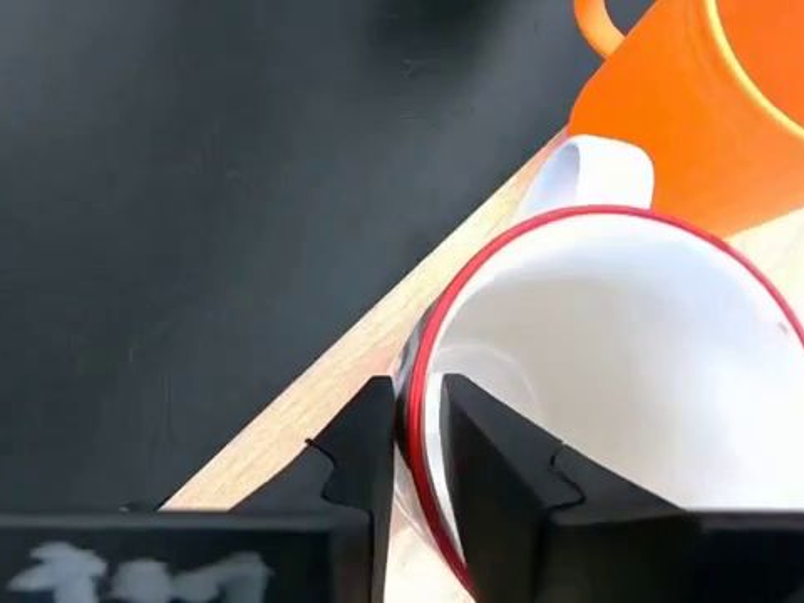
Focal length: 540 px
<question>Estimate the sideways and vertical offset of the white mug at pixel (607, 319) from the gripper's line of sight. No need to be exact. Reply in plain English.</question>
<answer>5 centimeters to the right and 1 centimeter up, then it's aligned.</answer>
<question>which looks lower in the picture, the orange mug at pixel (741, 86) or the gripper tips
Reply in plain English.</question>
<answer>The gripper tips are lower in the picture.</answer>
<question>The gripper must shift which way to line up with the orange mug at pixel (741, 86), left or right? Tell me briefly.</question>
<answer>Right, judging by the image.</answer>
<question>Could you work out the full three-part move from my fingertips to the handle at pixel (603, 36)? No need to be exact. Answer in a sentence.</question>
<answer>Shift 9 centimeters to the right, 8 centimeters up and 14 centimeters forward.</answer>
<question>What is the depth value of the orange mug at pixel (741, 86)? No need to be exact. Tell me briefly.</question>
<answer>Close to 14 centimeters.</answer>
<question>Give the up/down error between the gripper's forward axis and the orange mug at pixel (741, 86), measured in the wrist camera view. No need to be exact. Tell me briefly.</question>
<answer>6 centimeters up relative to the gripper axis.</answer>
